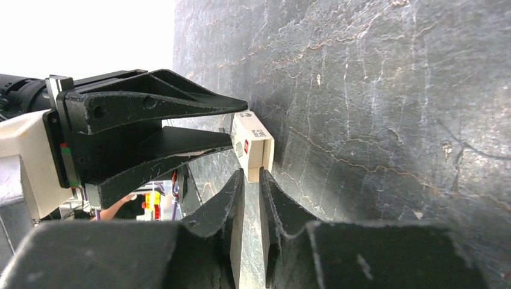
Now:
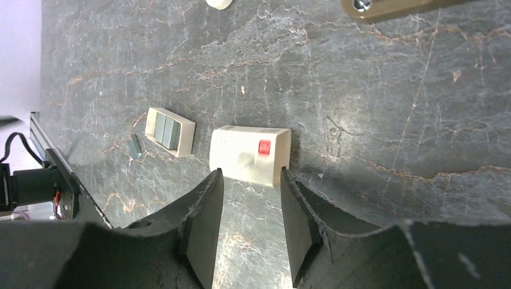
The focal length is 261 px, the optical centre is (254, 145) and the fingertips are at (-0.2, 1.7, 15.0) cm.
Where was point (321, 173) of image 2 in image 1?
[419, 211]
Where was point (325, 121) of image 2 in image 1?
[432, 129]
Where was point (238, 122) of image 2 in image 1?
[311, 122]
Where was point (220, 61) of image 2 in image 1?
[296, 45]
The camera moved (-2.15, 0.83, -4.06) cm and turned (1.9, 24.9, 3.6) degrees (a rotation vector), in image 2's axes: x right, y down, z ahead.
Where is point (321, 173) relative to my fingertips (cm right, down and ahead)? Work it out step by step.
In image 1: (419, 211)
Lens distortion: small
Corrected for the turn = (419, 211) rotated by (-1.9, -24.9, -3.6) degrees = (292, 204)
Disparity in y = 204 - 173 = 31 px
Pixels from centre = 204 - 145 = 59 px
Depth = (focal length * move down - pixels from centre * move ahead) / disparity = (261 * 0.83 - 59 * (-4.06)) / 31 = (216.63 - (-239.54)) / 31 = 456.17 / 31 = 14.7 cm
Right of the camera = (x - centre x) * depth / focal length = (321 - 254) * 14.7 / 261 = 3.8 cm
Down from the camera = (y - centre y) * depth / focal length = (173 - 145) * 14.7 / 261 = 1.6 cm
Offset = (right, down, depth) - fingertips = (3.8, 1.6, 14.7) - (-0.2, 1.7, 15.0) = (4.0, -0.1, -0.3) cm
Would the fingertips close on that exact spot? maybe
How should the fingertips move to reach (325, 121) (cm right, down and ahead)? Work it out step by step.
In image 1: (432, 129)
Lens distortion: small
Corrected for the turn = (432, 129) rotated by (-1.9, -24.9, -3.6) degrees = (296, 134)
Disparity in x = 296 - 325 = -29 px
Pixels from centre = 296 - 254 = 42 px
Depth = (focal length * move right - pixels from centre * move ahead) / disparity = (261 * (-2.15) - 42 * (-4.06)) / (-29) = (-561.15 - (-170.52)) / (-29) = -390.63 / (-29) = 13.5 cm
Right of the camera = (x - centre x) * depth / focal length = (325 - 254) * 13.5 / 261 = 3.7 cm
Down from the camera = (y - centre y) * depth / focal length = (121 - 145) * 13.5 / 261 = -1.2 cm
Offset = (right, down, depth) - fingertips = (3.7, -1.2, 13.5) - (-0.2, 1.7, 15.0) = (3.9, -2.9, -1.5) cm
Would the fingertips close on that exact spot? no
